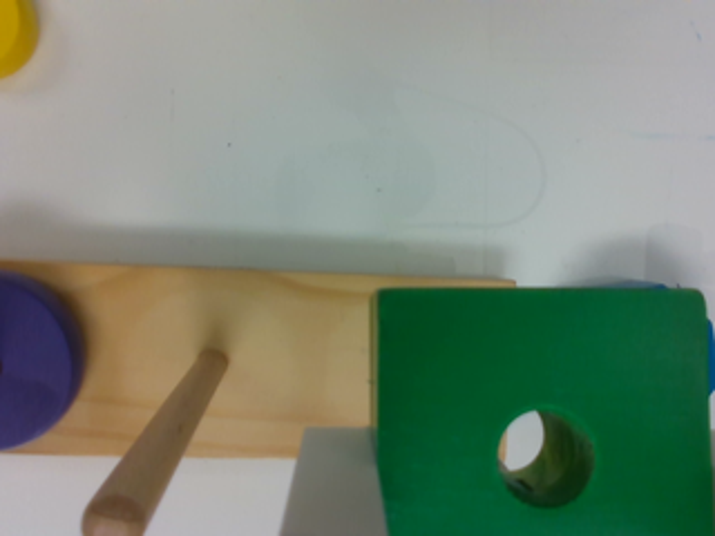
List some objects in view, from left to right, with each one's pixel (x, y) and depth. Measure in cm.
- yellow round object: [18, 21], 29.9 cm
- purple round disc: [41, 349], 28.7 cm
- wooden peg board: [296, 345], 31.1 cm

